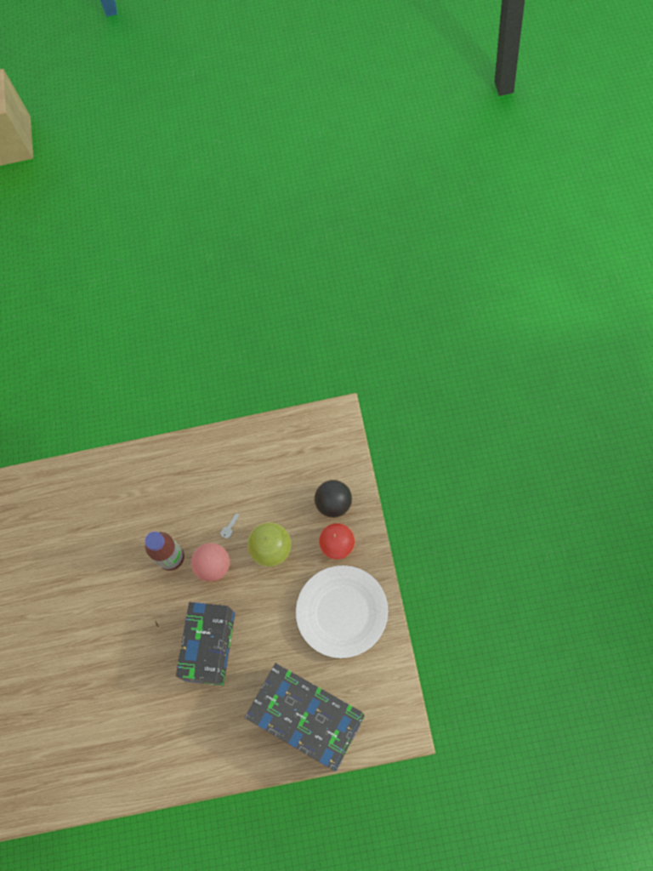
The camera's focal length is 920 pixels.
1. Give the depth of the ball at pixel 210,562 relative to the camera.
a) 1.57 m
b) 0.37 m
c) 0.97 m
d) 0.60 m
a) 1.57 m
2. Estimate how far from the lens the bottle at pixel 164,550 is.
a) 1.56 m
b) 2.25 m
a) 1.56 m
3. I want to know how far pixel 322,603 is from the camera.
a) 2.62 m
b) 1.59 m
c) 4.34 m
b) 1.59 m
4. Between the plate at pixel 342,611 and pixel 423,153, which is nearer the lens?
a) the plate at pixel 342,611
b) pixel 423,153
a) the plate at pixel 342,611
5. What's the distance from my viewpoint to the box at pixel 206,644?
a) 0.76 m
b) 1.52 m
c) 3.03 m
d) 0.38 m
b) 1.52 m
